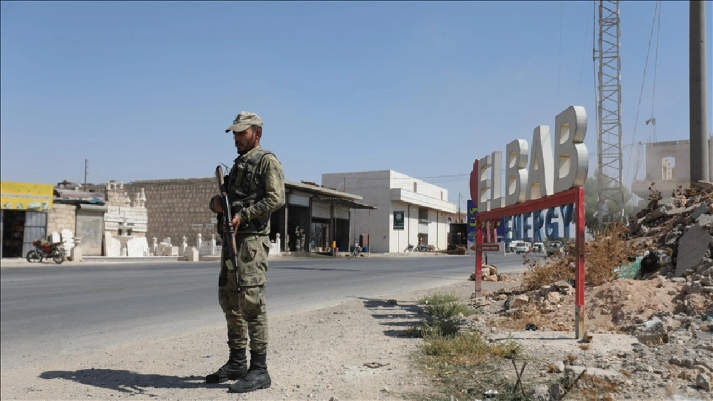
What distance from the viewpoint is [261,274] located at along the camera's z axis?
4.19 meters

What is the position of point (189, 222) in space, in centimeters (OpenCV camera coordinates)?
(-1305, 172, 4272)

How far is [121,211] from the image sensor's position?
34.7 metres

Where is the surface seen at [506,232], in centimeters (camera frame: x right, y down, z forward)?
(249, 53, 907)

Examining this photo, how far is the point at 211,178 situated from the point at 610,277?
37.7 metres

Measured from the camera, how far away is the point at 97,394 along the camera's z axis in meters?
4.27

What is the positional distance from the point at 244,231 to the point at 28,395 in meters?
2.28

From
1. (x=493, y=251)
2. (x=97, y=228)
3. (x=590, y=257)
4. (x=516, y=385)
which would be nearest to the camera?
(x=516, y=385)

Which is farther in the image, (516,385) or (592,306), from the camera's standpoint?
(592,306)

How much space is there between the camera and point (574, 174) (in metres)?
6.31

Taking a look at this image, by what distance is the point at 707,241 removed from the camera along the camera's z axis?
25.7ft

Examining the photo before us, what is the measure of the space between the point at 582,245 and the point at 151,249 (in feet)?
118

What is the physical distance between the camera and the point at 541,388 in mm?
3545

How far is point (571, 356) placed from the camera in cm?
441

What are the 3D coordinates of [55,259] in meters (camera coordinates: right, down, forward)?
(-13.76, 2.71, 24.95)

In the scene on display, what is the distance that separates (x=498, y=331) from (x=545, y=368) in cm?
189

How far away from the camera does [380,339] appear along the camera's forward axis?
596 cm

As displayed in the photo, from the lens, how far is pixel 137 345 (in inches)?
255

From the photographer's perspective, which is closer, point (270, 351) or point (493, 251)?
point (270, 351)

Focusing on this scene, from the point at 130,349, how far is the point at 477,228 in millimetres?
6572

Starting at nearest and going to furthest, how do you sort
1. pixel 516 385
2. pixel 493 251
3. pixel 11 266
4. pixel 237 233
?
pixel 516 385 → pixel 237 233 → pixel 493 251 → pixel 11 266

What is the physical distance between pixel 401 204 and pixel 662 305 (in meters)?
49.7
